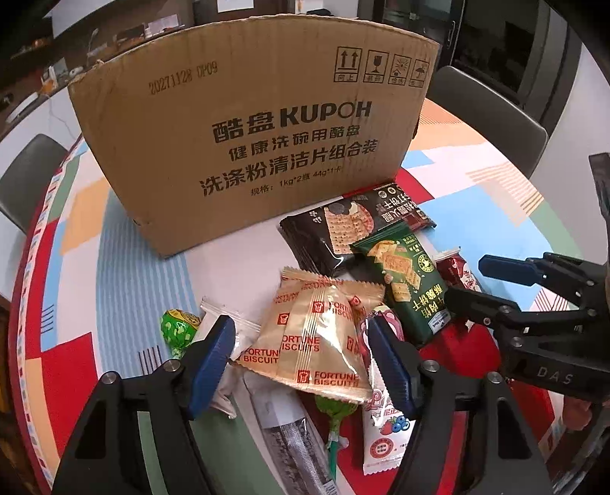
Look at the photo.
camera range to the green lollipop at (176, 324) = 0.119 m
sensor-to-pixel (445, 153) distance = 0.280 m
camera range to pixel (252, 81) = 0.094 m
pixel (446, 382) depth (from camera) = 0.060 m
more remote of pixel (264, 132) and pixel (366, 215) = Pixel (366, 215)
